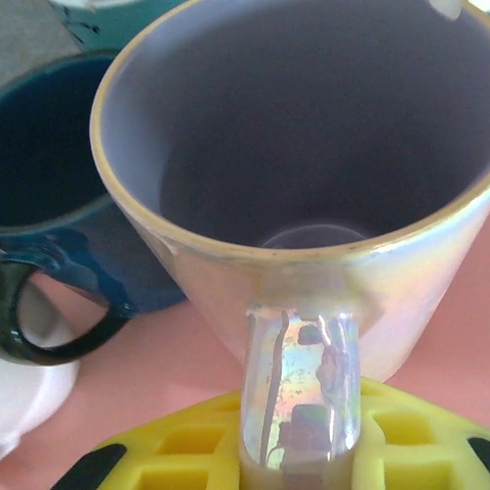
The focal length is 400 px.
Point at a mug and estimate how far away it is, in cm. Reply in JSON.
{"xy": [42, 204], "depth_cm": 18.1}
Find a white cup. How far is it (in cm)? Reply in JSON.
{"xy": [14, 397], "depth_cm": 14.3}
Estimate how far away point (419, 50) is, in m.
0.101
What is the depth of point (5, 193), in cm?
16.1
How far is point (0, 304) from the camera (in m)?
0.119
